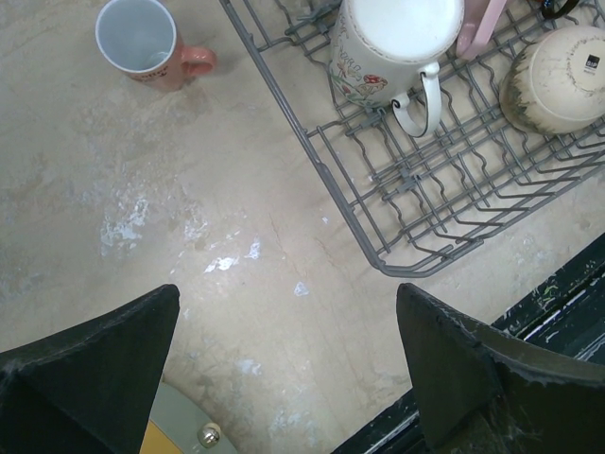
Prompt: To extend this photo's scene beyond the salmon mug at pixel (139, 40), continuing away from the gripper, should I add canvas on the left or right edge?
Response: Left

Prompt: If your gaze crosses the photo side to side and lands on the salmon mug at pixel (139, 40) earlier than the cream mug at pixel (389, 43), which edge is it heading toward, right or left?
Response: Right

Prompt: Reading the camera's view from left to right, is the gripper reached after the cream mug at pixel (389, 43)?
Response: No

